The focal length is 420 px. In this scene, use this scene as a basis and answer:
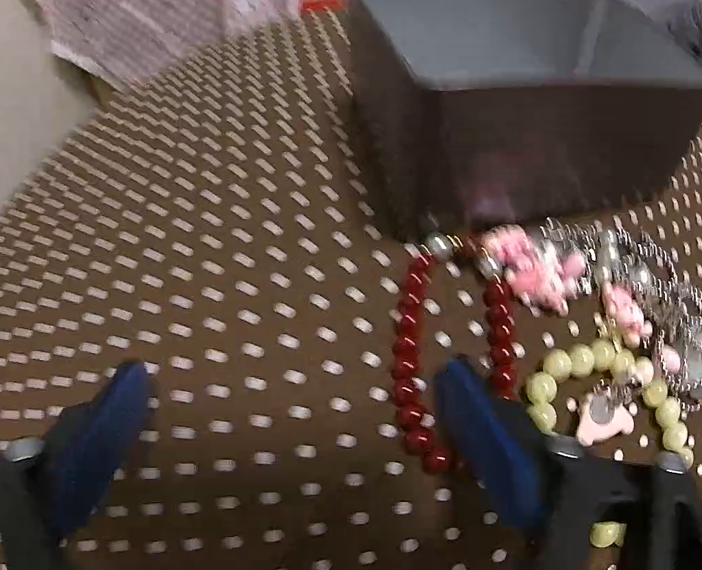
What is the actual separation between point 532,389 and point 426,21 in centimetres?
15.6

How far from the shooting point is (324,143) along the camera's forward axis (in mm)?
181

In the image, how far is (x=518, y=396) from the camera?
121mm

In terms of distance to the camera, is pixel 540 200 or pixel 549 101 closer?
pixel 549 101

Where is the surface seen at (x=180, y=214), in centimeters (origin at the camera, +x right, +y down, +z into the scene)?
(-6.9, -2.8, 16.0)

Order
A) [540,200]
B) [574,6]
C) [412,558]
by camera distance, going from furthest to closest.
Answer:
[574,6] > [540,200] > [412,558]

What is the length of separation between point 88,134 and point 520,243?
0.728 feet

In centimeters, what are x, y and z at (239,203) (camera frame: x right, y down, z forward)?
(-4.4, -3.2, 16.2)

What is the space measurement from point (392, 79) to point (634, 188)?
116 mm

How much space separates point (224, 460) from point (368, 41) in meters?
0.135

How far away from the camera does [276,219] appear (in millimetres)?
158

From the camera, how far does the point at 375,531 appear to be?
101mm

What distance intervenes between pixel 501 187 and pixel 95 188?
0.174 m

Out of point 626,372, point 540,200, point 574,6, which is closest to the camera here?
point 626,372

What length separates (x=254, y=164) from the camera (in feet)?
0.572

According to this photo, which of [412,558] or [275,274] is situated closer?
[412,558]

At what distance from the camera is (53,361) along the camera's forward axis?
12.4 cm

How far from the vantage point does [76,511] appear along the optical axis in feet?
0.200

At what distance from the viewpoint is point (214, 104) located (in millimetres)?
199

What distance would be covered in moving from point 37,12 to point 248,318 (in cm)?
97.8

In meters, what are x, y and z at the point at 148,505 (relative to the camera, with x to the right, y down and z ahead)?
(-0.056, 0.066, 0.102)

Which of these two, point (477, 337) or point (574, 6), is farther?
point (574, 6)

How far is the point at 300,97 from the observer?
200mm
